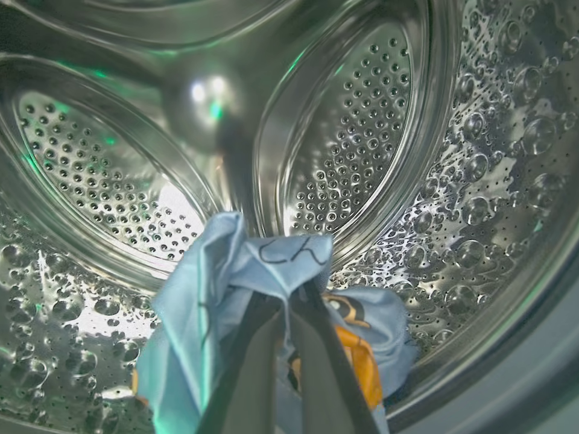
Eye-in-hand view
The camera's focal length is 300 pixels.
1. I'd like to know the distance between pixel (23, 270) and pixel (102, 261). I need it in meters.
about 0.073 m
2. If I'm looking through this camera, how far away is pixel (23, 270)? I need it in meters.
about 0.232 m
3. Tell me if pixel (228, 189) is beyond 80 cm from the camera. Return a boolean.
false
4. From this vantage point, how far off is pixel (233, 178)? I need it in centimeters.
about 30.9 cm
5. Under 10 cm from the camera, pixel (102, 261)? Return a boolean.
false
